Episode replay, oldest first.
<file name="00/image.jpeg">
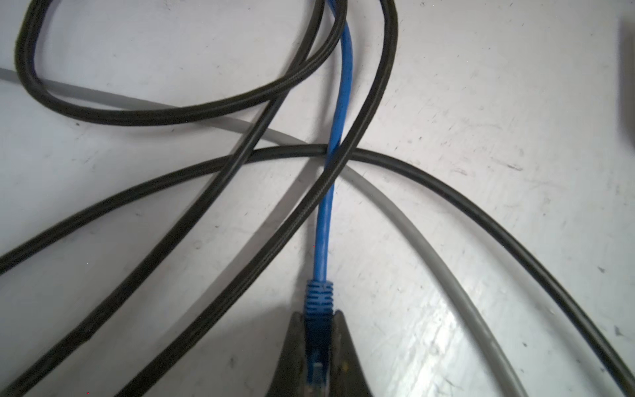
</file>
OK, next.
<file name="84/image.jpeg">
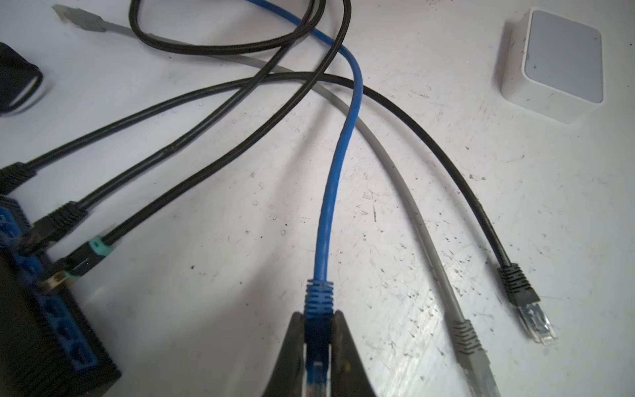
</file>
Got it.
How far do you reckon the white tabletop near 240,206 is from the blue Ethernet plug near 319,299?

95mm

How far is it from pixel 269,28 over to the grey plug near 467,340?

290mm

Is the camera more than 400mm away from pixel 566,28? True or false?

False

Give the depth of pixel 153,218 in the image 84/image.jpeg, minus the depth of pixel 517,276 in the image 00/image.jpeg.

48mm

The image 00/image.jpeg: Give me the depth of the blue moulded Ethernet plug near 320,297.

93mm

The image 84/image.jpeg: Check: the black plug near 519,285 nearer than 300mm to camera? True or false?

True

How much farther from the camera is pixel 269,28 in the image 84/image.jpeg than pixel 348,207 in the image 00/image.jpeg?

113mm

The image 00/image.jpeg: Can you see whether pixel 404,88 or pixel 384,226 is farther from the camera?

Pixel 404,88

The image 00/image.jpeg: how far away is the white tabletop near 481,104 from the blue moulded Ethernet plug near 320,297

141mm

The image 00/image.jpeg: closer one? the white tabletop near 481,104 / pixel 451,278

Pixel 451,278

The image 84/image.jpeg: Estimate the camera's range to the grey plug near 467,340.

129mm

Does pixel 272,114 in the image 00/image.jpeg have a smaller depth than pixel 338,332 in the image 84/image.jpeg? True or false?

False

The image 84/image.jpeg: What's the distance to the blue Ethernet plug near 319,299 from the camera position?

92mm

